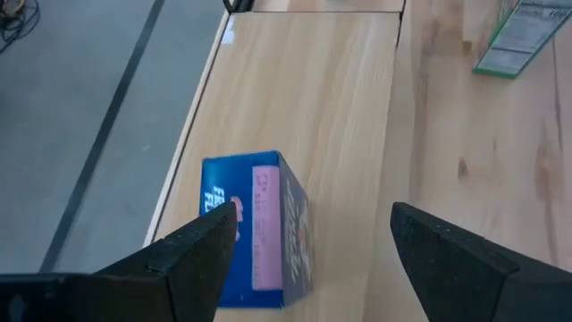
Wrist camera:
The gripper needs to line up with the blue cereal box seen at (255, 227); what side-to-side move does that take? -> left 2.5 centimetres
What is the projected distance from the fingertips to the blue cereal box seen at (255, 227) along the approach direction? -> 1.4 centimetres
